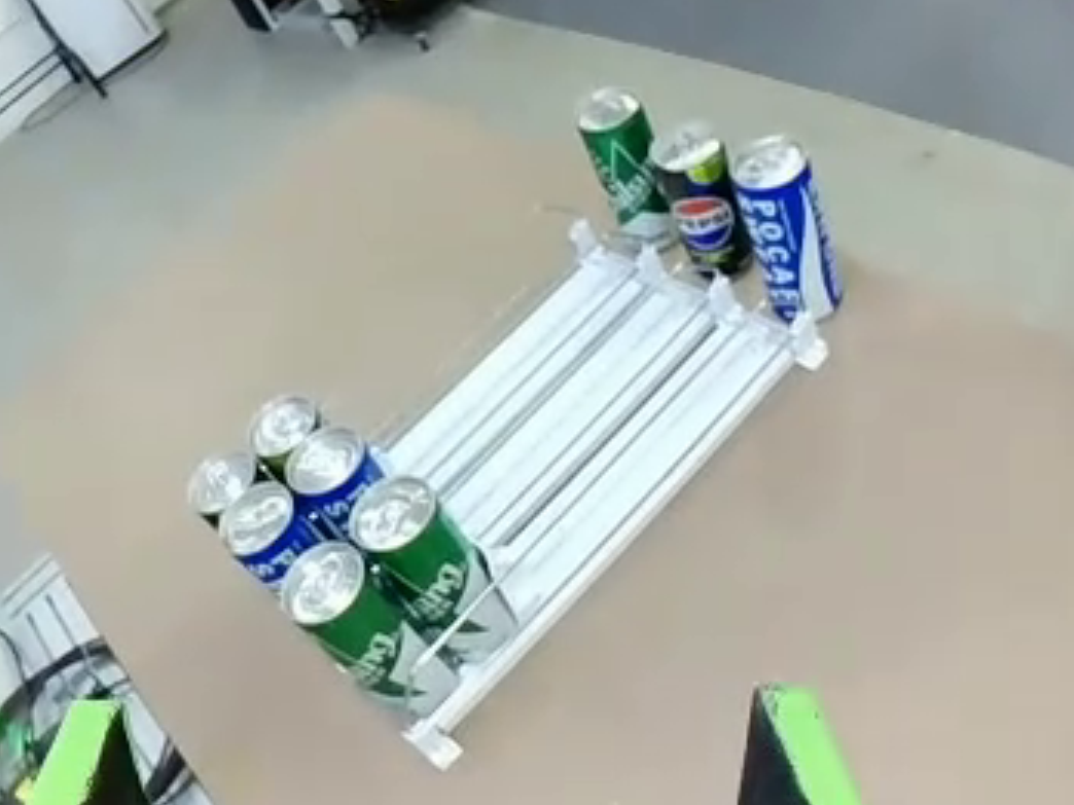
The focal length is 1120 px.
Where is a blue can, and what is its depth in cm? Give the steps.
Location: (263, 528)
Edges: (241, 562), (296, 507)
Size in the image = √((296 - 241)² + (562 - 507)²) = 78 px
Physical size ≈ 4.6 cm
Depth = focal length · physical size / size in the image = 1120 · 4.6 / 78 = 66.1 cm
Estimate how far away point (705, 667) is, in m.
0.631
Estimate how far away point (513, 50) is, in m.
2.993
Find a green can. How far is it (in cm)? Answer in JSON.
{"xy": [612, 121], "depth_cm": 80.3}
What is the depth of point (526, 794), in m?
0.623
